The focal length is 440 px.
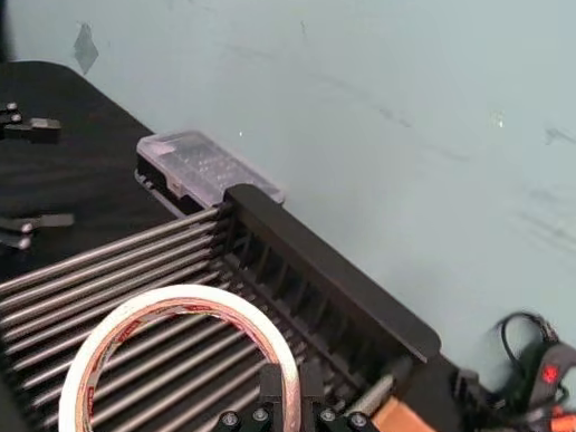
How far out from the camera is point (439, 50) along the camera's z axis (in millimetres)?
342

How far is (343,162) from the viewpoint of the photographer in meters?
0.429

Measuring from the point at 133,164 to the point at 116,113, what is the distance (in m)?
0.145

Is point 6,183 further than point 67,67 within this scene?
No

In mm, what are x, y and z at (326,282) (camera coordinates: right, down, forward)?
(29, 51, 331)

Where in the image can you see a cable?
(511,320)

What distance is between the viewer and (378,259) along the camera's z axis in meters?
0.433

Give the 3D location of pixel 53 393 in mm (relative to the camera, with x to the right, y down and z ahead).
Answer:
(-157, 118, 280)

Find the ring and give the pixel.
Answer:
[183,297]

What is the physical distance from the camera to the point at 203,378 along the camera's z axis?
31.5cm

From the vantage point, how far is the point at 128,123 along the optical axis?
62.7 centimetres

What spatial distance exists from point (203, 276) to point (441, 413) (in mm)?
239

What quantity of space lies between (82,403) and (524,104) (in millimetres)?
322

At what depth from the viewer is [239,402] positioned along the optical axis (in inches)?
12.16

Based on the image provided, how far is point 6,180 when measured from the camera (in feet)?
1.523

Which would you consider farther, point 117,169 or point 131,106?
point 131,106

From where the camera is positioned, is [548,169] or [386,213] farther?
[386,213]

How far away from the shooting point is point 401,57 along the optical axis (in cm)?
36.3

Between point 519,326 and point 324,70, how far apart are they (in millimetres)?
279
